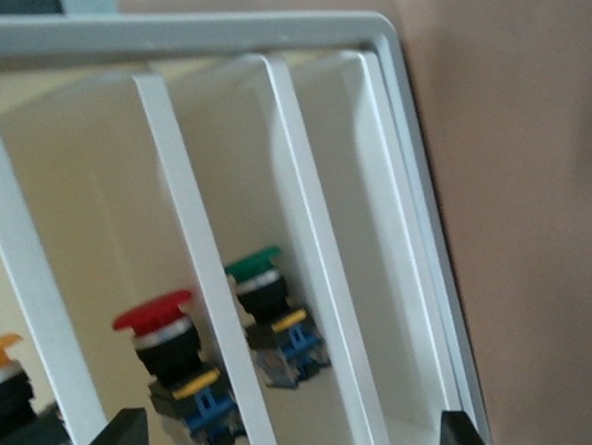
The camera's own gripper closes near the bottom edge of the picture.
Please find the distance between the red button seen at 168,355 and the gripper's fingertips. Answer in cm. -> 9.1 cm
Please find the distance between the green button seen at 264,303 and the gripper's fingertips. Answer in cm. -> 12.6 cm
